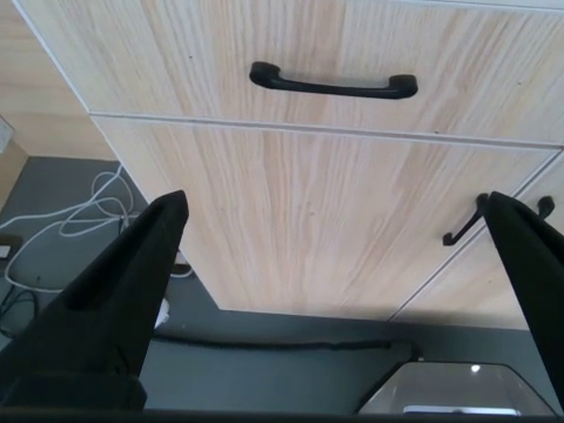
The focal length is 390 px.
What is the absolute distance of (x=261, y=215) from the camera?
52.1 cm

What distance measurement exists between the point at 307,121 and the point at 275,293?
53.6 cm

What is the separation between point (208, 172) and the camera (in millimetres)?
441

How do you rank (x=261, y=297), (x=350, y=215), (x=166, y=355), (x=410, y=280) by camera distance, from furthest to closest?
(x=166, y=355), (x=261, y=297), (x=410, y=280), (x=350, y=215)

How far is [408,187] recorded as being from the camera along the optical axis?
1.414ft

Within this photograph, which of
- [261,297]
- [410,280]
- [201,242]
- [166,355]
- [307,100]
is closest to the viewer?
[307,100]

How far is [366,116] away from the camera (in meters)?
0.340

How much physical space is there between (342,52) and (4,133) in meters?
1.154

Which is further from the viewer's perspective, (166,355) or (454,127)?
(166,355)

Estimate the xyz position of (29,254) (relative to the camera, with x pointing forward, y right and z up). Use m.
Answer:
(1.094, -0.667, -0.115)

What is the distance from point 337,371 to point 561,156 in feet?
2.435

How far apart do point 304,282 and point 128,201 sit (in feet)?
2.131

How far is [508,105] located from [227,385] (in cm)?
86.2

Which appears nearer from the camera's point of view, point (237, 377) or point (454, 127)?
point (454, 127)

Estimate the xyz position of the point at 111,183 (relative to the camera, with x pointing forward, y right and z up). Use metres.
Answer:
(1.181, -0.494, 0.080)

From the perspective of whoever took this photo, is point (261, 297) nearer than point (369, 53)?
No

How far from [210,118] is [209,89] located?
0.036 meters

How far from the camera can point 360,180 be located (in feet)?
1.403

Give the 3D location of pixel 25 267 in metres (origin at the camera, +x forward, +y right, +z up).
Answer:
(1.077, -0.669, -0.147)

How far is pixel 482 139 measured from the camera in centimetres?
34.9

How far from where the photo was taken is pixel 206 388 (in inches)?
36.83

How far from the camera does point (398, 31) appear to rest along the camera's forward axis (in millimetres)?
263

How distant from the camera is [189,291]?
1.042 m
